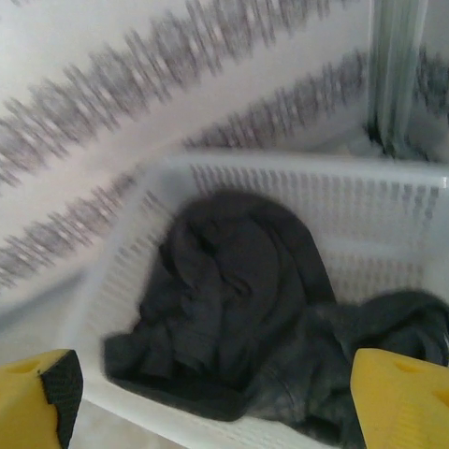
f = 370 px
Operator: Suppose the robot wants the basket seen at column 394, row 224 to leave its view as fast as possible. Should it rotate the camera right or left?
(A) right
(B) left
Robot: B
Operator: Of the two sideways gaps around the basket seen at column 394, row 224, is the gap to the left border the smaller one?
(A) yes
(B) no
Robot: B
